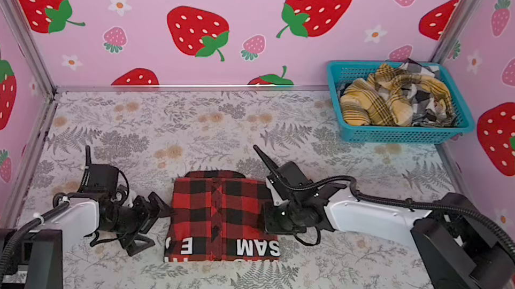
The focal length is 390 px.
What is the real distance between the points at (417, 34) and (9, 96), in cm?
115.8
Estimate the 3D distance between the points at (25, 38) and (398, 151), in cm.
108.2
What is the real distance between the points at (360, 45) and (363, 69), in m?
0.074
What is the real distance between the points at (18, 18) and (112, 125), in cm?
37.6
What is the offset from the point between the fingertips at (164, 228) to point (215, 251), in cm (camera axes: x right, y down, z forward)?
11.7, 3.9, -4.9
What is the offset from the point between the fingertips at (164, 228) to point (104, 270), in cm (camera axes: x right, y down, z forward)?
-13.3, 8.7, -2.5
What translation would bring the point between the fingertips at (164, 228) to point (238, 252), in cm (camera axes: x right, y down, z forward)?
16.7, 4.1, -4.8
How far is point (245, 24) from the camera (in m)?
1.105
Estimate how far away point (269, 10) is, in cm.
107.1
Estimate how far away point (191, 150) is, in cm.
108.8
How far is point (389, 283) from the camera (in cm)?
85.9
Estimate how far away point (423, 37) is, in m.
1.133
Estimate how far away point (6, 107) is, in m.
1.037
